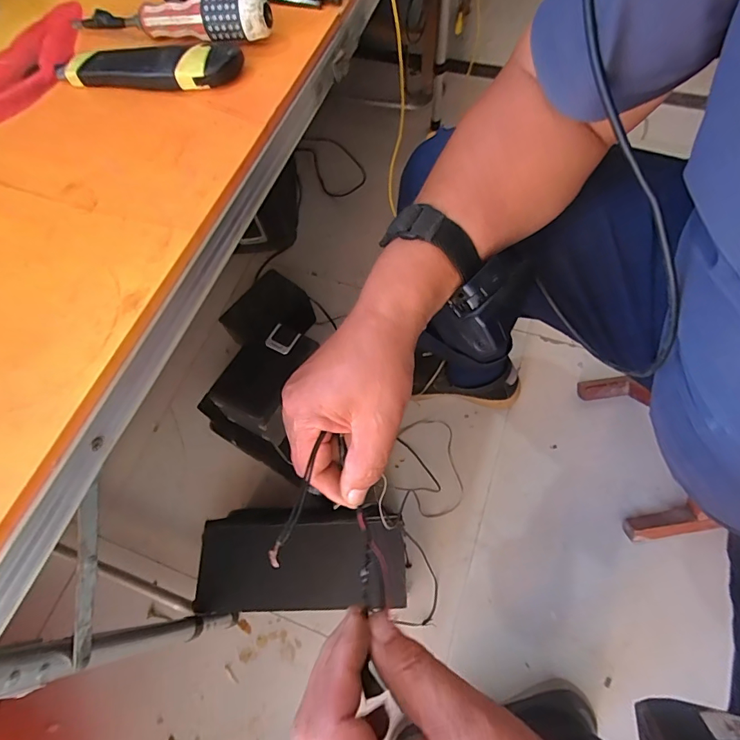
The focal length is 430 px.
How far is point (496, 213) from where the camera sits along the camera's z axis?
0.926 feet

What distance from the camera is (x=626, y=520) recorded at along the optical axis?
669 millimetres

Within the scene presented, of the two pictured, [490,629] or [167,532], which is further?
[167,532]

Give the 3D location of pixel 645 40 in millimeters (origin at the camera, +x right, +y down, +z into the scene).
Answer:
(137, -163, 212)

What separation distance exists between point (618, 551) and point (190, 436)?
0.747m

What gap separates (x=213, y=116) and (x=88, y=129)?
0.310 ft

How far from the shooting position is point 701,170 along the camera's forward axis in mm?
212

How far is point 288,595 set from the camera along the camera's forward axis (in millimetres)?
560

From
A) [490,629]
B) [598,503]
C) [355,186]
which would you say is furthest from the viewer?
[355,186]

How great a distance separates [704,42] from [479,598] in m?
0.671

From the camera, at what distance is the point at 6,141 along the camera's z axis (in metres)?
0.326

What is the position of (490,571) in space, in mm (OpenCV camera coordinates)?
(186, 312, 662)

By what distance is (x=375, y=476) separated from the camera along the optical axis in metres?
0.266

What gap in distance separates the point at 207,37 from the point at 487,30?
52.92 inches

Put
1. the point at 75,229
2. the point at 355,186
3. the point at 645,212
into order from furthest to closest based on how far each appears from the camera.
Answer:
the point at 355,186, the point at 645,212, the point at 75,229

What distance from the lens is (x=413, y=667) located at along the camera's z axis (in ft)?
0.616

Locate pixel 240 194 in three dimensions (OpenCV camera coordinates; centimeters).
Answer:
(-9.5, -12.9, 31.2)

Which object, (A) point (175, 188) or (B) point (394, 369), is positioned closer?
(B) point (394, 369)

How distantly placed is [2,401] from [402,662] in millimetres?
245

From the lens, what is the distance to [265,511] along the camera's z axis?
61.2cm

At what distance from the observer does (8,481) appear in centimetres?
21.3

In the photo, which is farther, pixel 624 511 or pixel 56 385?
pixel 624 511

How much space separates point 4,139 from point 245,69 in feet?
0.630
